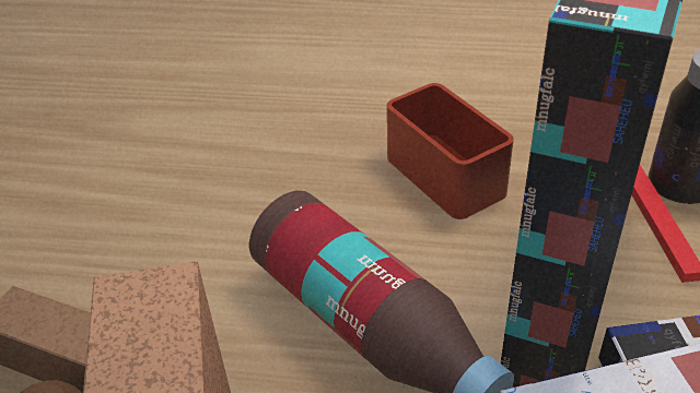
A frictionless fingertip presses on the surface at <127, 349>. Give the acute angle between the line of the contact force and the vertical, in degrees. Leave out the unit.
0
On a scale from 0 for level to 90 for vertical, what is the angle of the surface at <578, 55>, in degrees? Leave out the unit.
90
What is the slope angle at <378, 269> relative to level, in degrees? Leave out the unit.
5
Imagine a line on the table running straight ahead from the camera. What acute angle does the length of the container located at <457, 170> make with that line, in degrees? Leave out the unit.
31
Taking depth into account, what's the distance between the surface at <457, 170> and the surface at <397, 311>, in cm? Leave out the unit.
12.3
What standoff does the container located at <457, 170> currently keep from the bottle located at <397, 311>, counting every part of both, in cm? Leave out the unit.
7.2
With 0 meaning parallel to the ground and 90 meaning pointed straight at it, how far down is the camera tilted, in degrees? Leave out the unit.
42
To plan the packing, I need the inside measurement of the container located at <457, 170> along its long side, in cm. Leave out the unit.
7.6
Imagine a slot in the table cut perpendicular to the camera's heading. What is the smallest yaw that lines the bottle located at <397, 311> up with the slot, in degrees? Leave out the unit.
48
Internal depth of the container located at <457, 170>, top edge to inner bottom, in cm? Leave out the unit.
4.2
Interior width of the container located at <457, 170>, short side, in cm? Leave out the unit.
3.9
